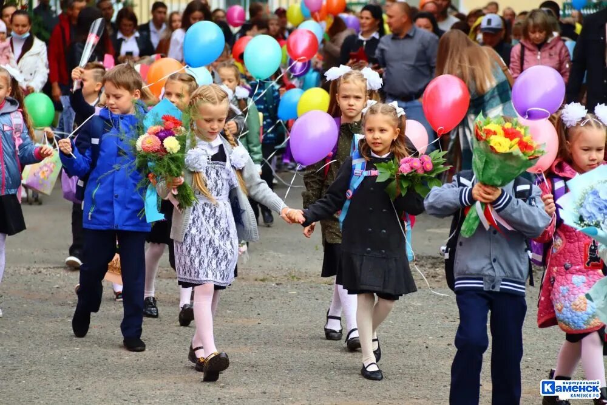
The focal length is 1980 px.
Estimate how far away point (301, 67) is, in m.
21.234
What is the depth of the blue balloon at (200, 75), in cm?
1665.6
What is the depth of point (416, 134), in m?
13.336
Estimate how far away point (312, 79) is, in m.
25.141
